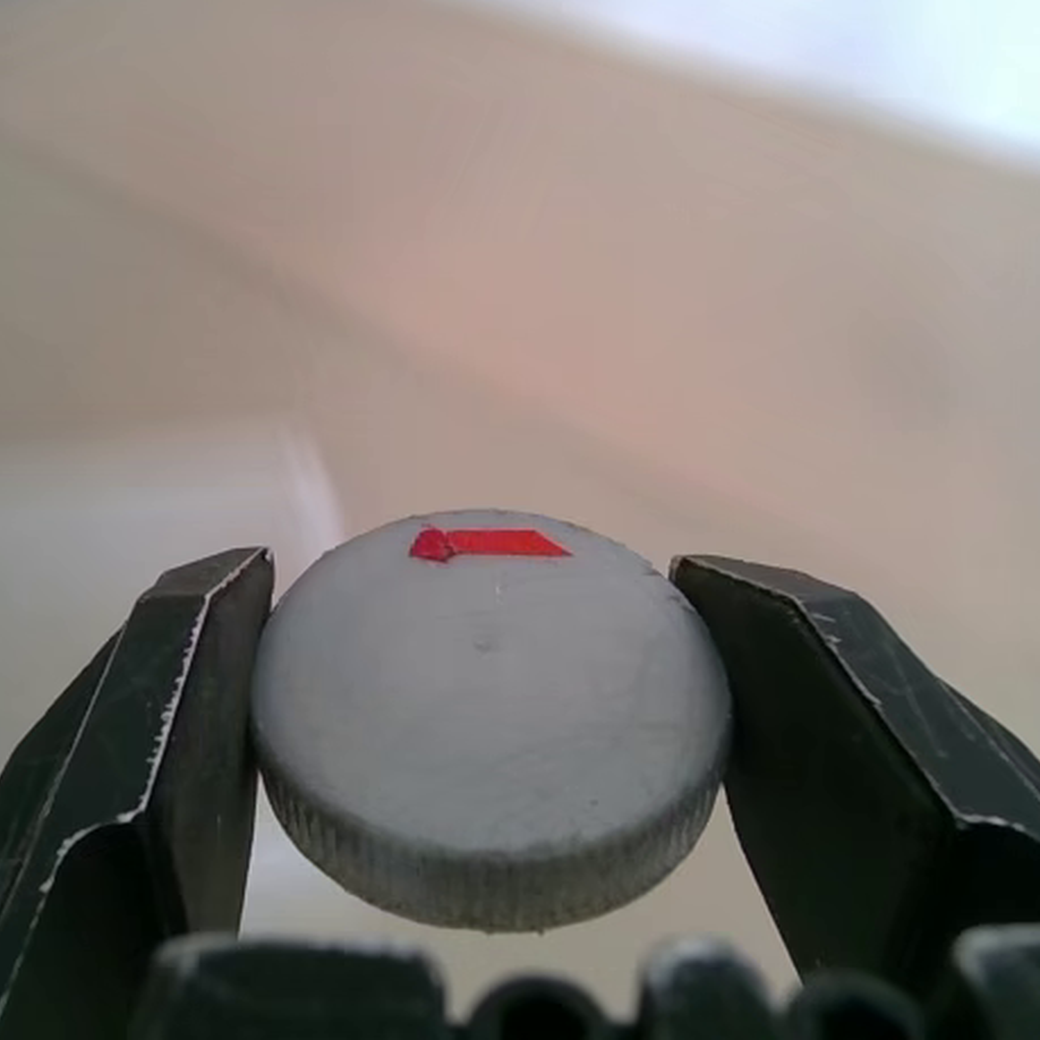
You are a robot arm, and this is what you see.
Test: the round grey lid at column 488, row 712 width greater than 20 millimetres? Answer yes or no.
Yes.
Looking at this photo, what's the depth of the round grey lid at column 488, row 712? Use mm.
81 millimetres.
